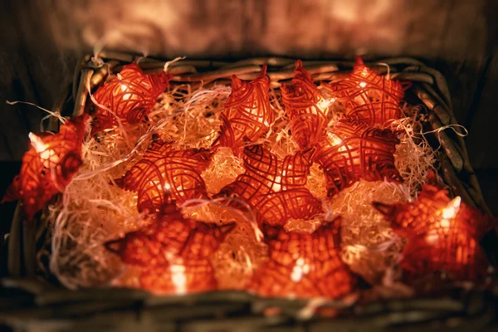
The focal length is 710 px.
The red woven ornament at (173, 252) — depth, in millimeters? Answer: 364mm
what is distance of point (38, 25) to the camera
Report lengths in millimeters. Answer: 462mm
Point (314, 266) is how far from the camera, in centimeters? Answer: 35.9cm
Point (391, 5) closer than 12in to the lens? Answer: No
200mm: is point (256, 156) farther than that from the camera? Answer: Yes
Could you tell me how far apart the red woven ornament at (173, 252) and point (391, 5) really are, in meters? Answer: 0.213m
